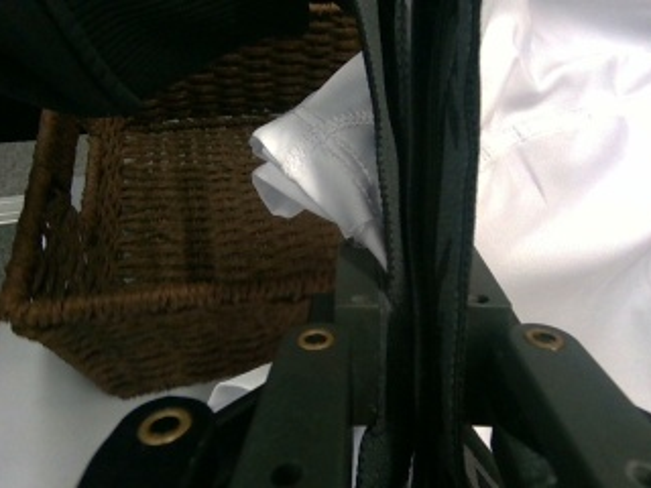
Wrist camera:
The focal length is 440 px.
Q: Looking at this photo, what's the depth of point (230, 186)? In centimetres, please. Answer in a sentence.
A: The estimated depth of point (230, 186) from the camera is 38.9 cm.
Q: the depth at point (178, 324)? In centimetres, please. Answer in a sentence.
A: The distance between the lens and point (178, 324) is 22.3 cm.
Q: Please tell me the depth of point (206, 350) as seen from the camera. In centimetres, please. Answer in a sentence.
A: In this image, the depth of point (206, 350) is roughly 25.7 cm.
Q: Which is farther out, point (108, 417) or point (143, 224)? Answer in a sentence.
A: Of the two, point (108, 417) and point (143, 224), the farther is point (143, 224).
